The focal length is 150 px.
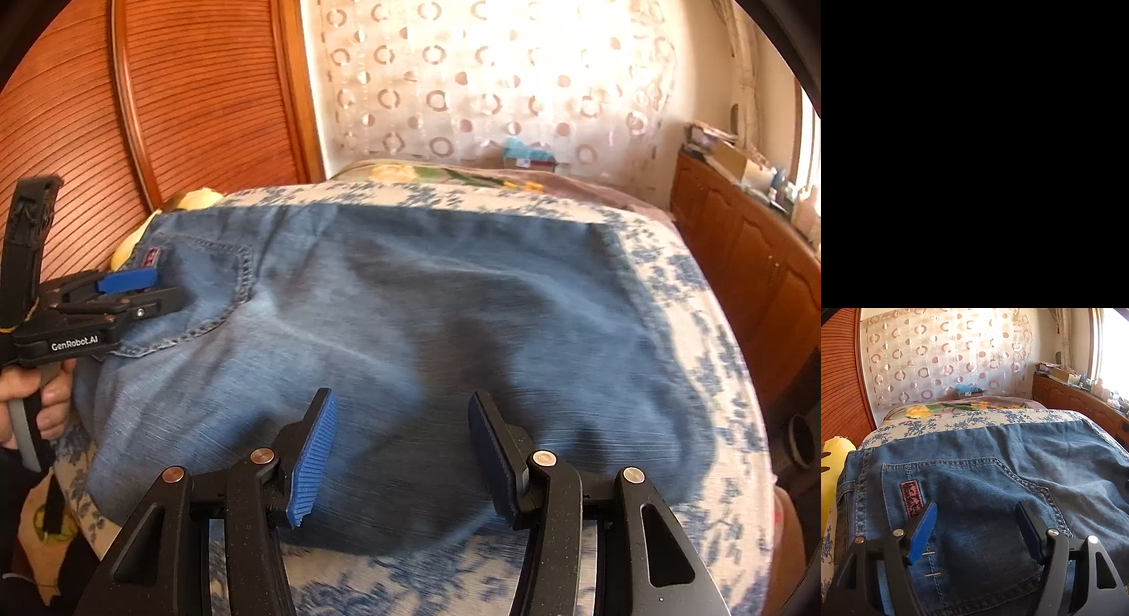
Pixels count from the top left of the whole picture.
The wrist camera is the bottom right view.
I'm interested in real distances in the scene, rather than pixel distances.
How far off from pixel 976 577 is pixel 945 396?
79.79 inches

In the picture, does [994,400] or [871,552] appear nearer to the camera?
[871,552]

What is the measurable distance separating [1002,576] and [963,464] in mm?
113

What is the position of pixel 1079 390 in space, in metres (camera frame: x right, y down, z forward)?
(1.158, -0.815, 1.169)

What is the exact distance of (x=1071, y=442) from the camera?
0.737 feet

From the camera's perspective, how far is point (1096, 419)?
1005 mm

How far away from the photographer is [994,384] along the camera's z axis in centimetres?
182.0

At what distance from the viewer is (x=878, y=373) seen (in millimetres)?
1341

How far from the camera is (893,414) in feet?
3.404

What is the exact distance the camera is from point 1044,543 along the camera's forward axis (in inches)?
2.45

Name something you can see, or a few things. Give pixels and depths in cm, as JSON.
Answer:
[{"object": "circle-patterned curtain", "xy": [945, 358], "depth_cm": 147.3}, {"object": "low wooden cabinet", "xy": [1080, 402], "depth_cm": 116.0}, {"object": "bed", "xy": [1037, 416], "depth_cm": 33.9}, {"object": "pants", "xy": [1001, 474], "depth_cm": 15.6}]

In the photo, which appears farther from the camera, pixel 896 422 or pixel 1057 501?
pixel 896 422

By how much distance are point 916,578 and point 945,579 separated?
2.1 centimetres

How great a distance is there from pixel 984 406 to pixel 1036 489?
3.627 ft

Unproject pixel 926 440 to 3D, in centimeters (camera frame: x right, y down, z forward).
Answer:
(-5.8, -2.6, 16.8)

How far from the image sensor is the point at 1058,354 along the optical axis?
1.494 m

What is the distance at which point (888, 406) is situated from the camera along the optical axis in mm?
1684

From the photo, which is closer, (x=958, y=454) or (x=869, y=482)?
(x=869, y=482)
